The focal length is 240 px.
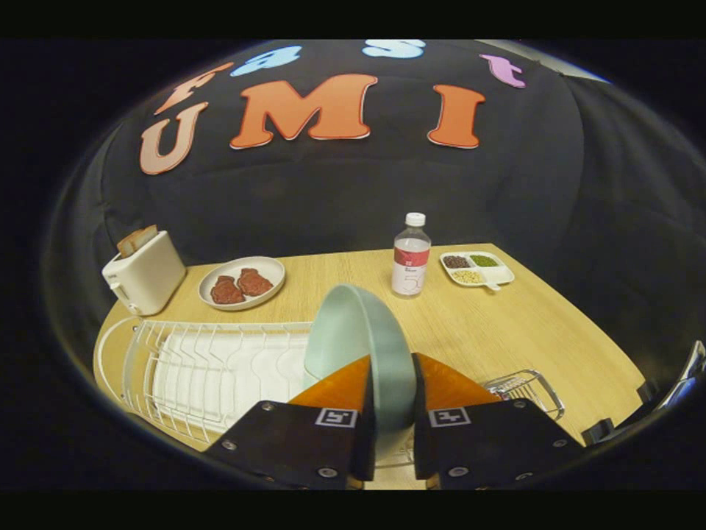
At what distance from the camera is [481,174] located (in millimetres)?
578

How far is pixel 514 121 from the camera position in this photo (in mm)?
465

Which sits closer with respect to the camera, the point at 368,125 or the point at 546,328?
the point at 546,328

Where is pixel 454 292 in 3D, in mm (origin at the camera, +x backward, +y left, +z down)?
(-450, -203, 63)

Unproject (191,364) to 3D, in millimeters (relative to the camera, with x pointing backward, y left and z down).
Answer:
(-292, 269, 176)

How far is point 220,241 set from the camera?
643 mm

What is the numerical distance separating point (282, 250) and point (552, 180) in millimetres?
934

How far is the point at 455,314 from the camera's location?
1.283 feet

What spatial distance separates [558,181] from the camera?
0.566m

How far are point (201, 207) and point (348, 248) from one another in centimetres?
46.4

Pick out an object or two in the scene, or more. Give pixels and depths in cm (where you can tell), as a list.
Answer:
- wooden table (498, 331): 34.0 cm
- divided snack tray (476, 268): 50.0 cm
- water bottle (412, 256)
- white wire dish rack (204, 368)
- small wire basket (528, 389)
- pale green plate (357, 334)

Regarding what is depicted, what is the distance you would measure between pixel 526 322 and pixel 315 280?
1.422 ft

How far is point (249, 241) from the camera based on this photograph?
2.153ft

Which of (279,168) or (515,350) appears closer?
(515,350)

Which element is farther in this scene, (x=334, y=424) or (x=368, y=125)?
(x=368, y=125)

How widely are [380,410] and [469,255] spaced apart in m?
0.569

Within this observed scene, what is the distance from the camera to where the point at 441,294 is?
0.447m

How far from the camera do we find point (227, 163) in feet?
1.671
